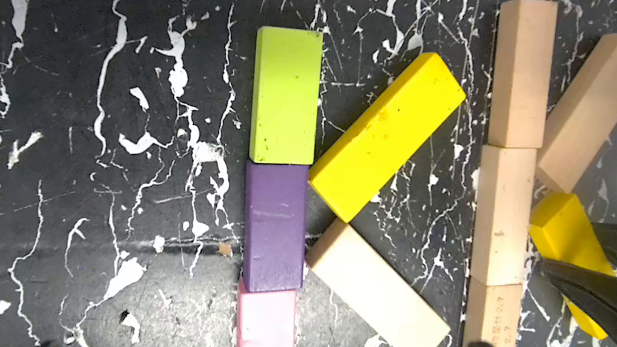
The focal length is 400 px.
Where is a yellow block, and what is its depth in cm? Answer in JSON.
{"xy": [424, 95], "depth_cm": 20.9}
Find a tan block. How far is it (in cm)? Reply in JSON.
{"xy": [525, 37], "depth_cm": 21.9}
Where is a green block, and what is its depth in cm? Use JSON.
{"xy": [288, 62], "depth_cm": 19.1}
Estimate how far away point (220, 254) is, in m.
0.21
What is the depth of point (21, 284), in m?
0.19
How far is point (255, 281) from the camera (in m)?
0.20
